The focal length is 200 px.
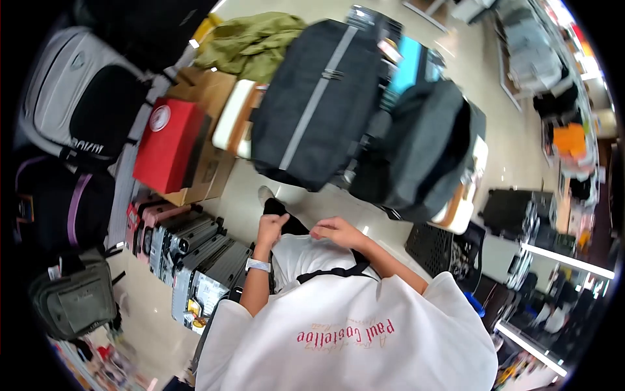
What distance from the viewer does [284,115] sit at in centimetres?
41.1

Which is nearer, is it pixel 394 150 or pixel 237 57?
pixel 394 150

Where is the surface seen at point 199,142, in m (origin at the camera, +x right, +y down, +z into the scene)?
(-0.477, -0.193, 0.684)

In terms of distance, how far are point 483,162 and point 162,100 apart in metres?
1.347

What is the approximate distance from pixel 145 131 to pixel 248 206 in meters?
0.871

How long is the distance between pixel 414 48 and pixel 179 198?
129.6cm

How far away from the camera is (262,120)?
40.5 cm

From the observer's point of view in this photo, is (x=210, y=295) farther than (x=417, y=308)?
Yes

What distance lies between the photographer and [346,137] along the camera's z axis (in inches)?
17.23

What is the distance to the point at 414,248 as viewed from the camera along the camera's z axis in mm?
1238

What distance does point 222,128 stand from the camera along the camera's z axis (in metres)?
0.767

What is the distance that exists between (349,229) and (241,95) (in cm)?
71.2

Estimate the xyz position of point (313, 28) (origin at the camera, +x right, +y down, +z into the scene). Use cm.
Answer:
(-1.3, -43.1, 40.7)

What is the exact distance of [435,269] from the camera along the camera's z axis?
0.943m

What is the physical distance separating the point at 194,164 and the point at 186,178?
6.7cm

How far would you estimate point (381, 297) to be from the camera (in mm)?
299

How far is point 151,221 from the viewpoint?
722 mm

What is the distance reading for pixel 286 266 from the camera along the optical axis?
1.506 feet

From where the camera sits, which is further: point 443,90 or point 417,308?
point 443,90

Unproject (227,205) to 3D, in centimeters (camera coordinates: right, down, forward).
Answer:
(-61.2, 10.3, 125.0)

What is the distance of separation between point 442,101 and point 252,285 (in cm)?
69.7

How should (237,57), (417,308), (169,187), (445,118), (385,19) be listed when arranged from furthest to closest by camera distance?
(237,57) → (385,19) → (169,187) → (445,118) → (417,308)

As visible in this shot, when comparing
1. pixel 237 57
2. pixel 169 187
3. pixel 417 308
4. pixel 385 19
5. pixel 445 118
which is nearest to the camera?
pixel 417 308
